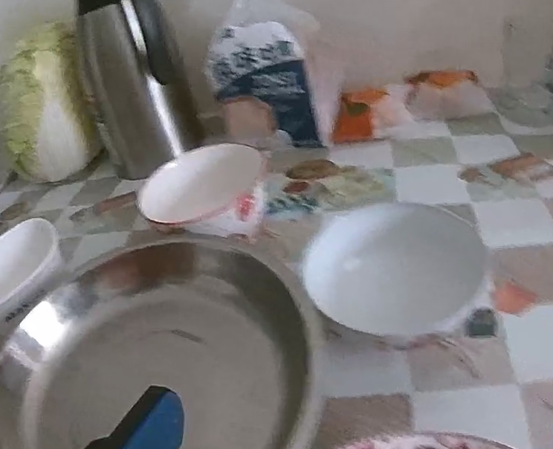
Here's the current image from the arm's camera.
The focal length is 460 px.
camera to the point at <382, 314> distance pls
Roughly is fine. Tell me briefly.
About 277 millimetres from the camera.
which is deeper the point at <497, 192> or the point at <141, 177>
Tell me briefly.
Probably the point at <141, 177>.
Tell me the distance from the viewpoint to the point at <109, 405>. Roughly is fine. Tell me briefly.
Roughly 264 millimetres from the viewpoint.
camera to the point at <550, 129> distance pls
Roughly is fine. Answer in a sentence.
I'd say 445 millimetres.
